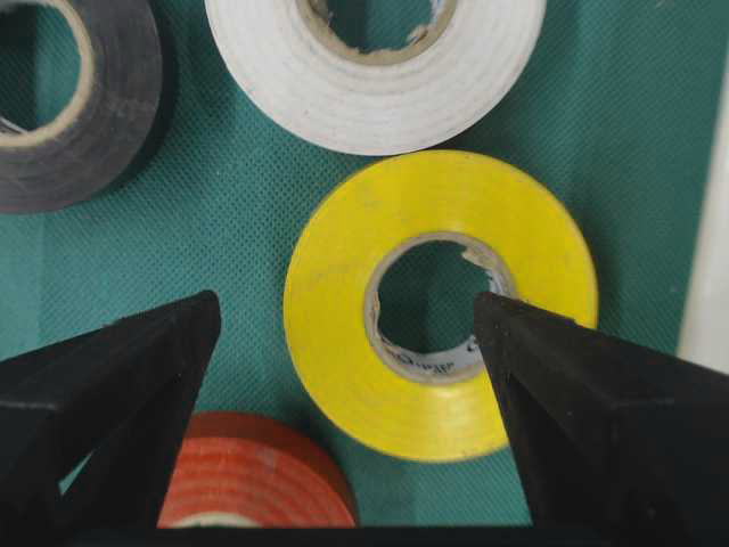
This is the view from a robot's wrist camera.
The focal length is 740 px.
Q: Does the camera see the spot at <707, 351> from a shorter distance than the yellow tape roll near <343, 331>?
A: Yes.
